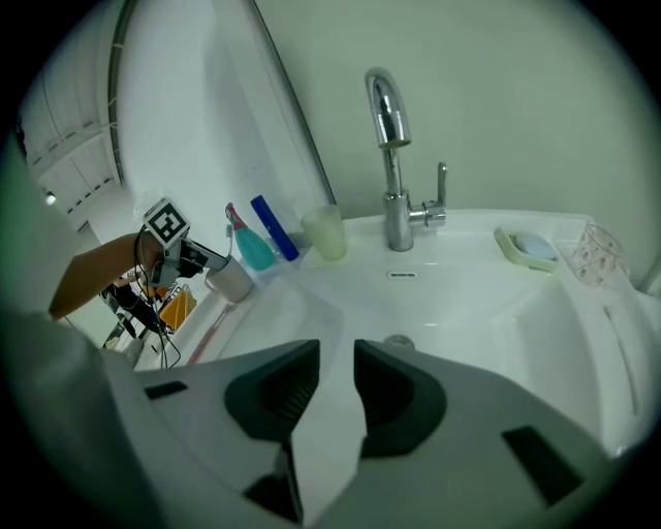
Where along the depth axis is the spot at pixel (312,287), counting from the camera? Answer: Maybe 14.7 in.
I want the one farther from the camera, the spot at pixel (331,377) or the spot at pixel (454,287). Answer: The spot at pixel (331,377) is the farther one.
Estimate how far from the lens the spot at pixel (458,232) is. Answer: It's about 10.4 in away.
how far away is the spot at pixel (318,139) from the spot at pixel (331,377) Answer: About 23.2 in apart.
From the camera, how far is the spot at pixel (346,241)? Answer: Roughly 14.1 in from the viewpoint.
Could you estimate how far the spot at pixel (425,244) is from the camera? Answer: It's about 10.9 in away.
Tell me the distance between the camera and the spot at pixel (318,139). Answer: The depth is 14.7 in.
